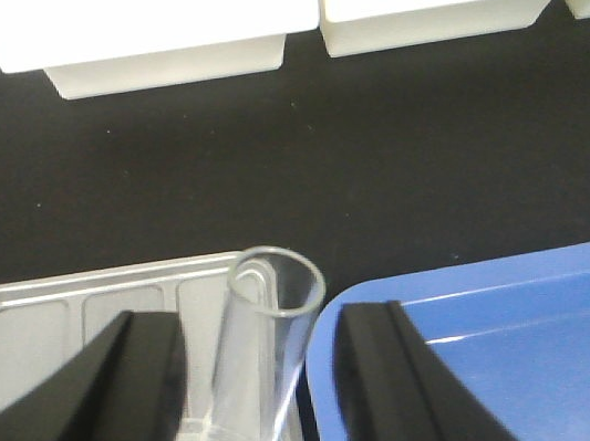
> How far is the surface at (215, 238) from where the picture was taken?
28.3 cm
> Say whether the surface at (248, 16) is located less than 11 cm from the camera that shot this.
no
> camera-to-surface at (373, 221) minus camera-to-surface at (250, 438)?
12.9 cm
